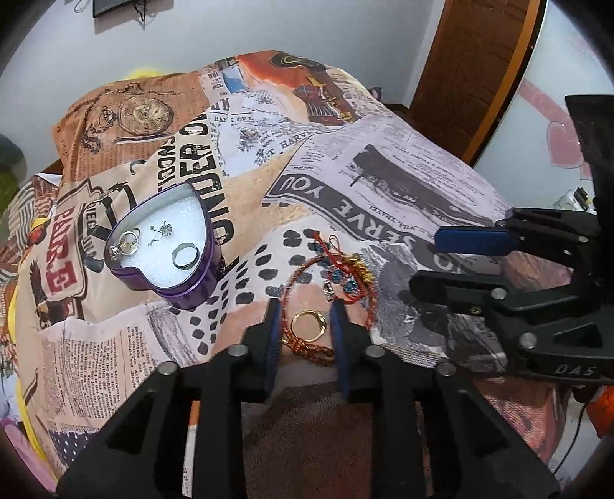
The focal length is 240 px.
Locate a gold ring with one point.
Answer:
[309, 324]

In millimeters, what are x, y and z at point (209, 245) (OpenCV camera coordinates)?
(-69, -1, 156)

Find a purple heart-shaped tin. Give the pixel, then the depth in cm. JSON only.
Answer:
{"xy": [168, 245], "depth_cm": 15.9}

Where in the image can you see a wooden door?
(472,65)

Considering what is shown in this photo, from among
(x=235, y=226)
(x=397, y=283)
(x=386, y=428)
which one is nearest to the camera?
(x=386, y=428)

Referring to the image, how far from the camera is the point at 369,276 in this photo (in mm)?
137

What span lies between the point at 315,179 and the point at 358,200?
0.126 ft

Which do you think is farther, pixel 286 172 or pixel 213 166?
pixel 213 166

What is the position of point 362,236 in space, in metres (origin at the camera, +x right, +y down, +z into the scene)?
(0.038, -0.007, 0.161)

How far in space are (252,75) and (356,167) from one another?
0.517 metres

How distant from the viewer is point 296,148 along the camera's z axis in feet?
0.746

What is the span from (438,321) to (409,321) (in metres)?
0.019

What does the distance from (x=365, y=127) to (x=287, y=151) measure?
0.435ft

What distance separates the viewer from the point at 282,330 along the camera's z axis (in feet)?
0.366

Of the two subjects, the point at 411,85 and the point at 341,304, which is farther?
the point at 411,85

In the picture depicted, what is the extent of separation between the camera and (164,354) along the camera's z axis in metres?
0.128

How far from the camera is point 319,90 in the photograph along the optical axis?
45.0 centimetres

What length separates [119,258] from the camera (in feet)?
0.473

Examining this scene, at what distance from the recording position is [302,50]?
106.8cm

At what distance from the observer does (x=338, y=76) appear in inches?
19.59
